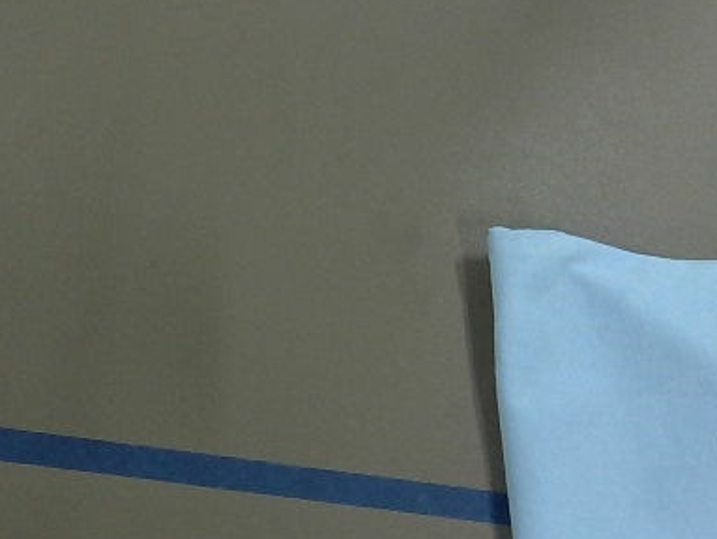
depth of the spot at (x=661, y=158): 350mm
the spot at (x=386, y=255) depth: 313mm
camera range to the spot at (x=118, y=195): 299mm
